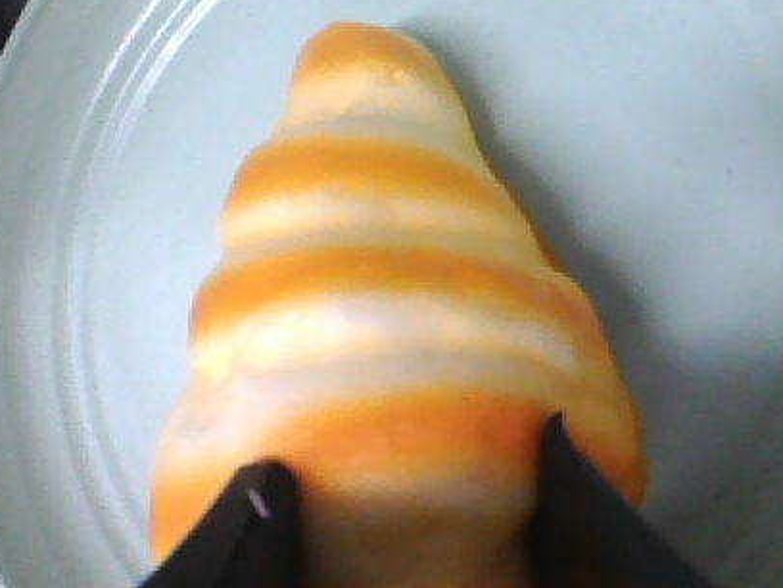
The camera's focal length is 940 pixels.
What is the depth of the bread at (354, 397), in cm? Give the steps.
Physical span ≈ 6.5 cm
Edge pixels: (191, 346), (644, 488)
Span in pixels = √((644 − 191)² + (488 − 346)²) = 475 px
Depth = focal length × physical span ÷ span in pixels = 940 × 6.5 ÷ 475 = 12.9 cm
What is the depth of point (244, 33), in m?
0.21
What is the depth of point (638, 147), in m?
0.17
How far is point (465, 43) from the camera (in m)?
0.19
